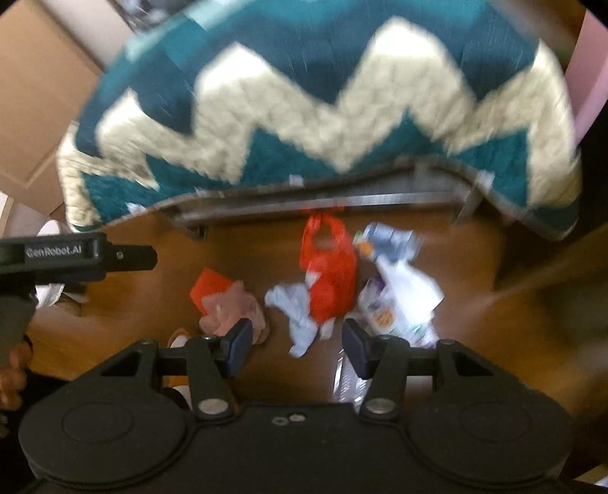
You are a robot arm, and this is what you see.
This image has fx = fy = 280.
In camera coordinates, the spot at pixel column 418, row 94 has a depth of 199 mm.
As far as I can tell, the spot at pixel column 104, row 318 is 653 mm from the camera.
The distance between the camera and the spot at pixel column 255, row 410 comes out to 55 mm.
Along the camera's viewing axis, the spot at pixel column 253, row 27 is 219 mm out.
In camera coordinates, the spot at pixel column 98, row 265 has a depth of 134 mm.
